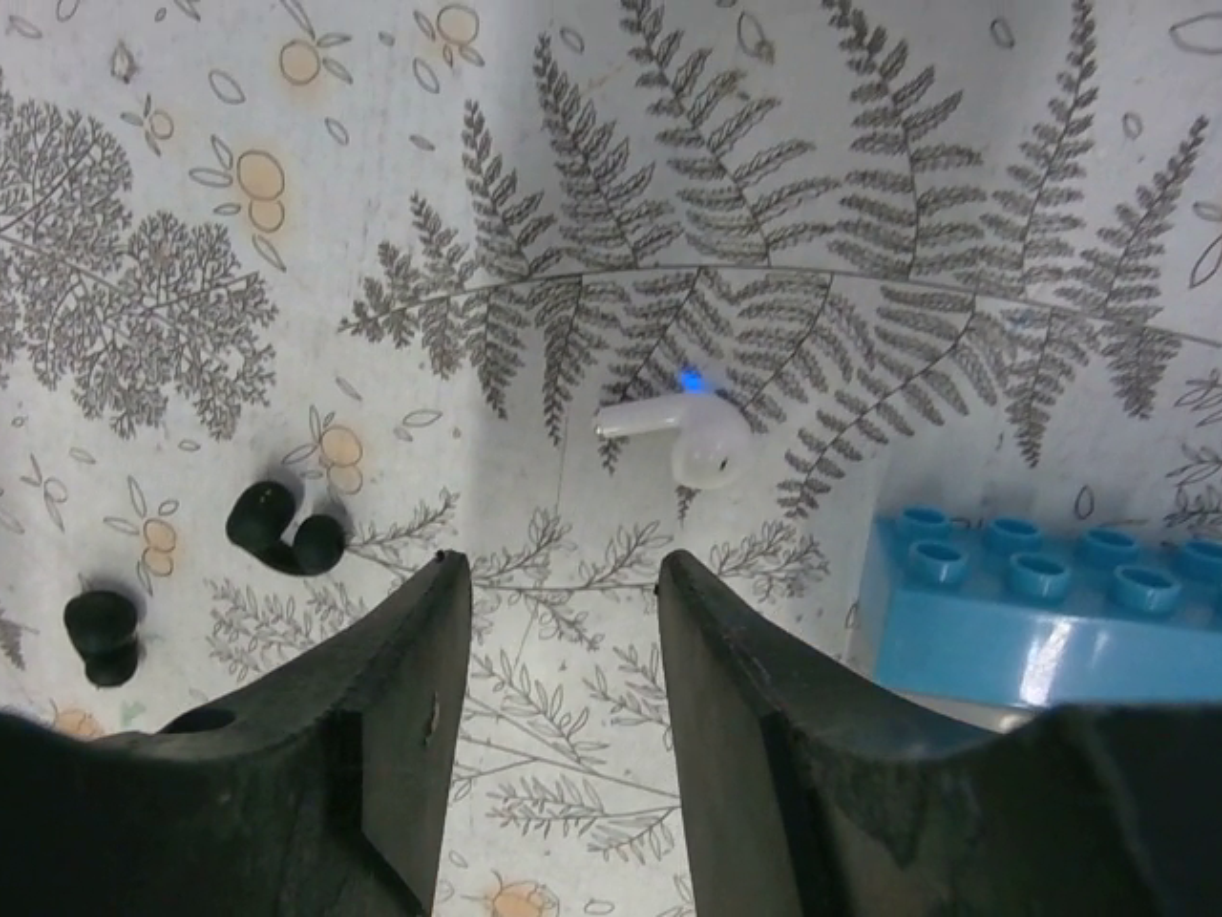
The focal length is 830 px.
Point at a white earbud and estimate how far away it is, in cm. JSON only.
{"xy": [713, 449], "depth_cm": 16.7}
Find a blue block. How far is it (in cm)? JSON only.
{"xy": [1016, 619], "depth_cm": 13.1}
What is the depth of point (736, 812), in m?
0.081
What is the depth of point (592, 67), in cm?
15.0
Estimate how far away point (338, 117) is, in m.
0.164
